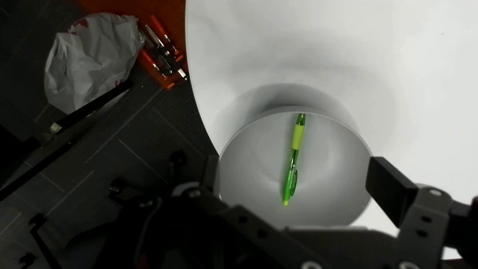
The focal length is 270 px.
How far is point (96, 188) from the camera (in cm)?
133.5
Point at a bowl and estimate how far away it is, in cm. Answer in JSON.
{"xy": [328, 160], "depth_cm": 34.3}
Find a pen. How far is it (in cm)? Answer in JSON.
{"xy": [297, 138], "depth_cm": 32.8}
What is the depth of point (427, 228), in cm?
8.7
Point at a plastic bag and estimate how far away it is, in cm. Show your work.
Location: (93, 59)
Edge pixels: (44, 85), (138, 29)
Apparent size = √((138 - 44)² + (85 - 29)²) = 109 px
True size ≈ 33.9 cm
Distance = focal length · true size / apparent size = 270 · 33.9 / 109 = 84.0 cm
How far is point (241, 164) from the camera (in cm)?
32.1
